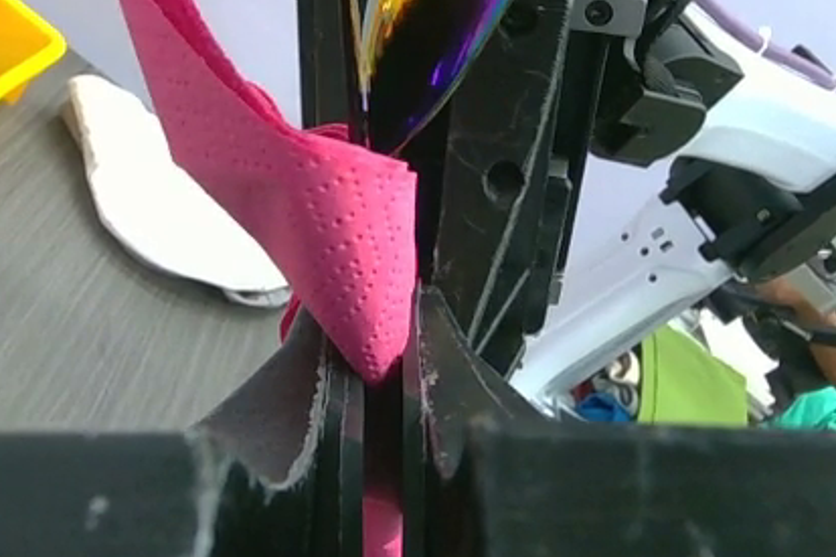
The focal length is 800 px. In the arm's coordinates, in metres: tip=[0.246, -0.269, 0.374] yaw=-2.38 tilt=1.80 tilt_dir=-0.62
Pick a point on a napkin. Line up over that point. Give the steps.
Napkin: at (294, 183)
Going straight down, the gripper lands: below the picture
Gap right in the picture ≈ -0.037 m
Gap up in the picture ≈ -0.035 m, ignoring height (the point only appears above the landing spot because of the viewpoint)
Picture right, in the arm's axes = (cos(yaw), sin(yaw)) = (cos(-2.38), sin(-2.38)) = (-0.724, -0.690)
Picture up, in the arm's axes = (-sin(yaw), cos(yaw)) = (0.690, -0.724)
Move = gap right × picture right + gap up × picture up = -0.037 × (-0.724, -0.690) + (-0.035) × (0.690, -0.724) = (0.003, 0.051) m
Goal = tip + move = (0.246, -0.269) + (0.003, 0.051) = (0.249, -0.218) m
Distance to move = √(0.003² + 0.051²) = 0.051 m
Lined up to begin with (within 0.02 m)? 0.051 ≥ 0.02, so no
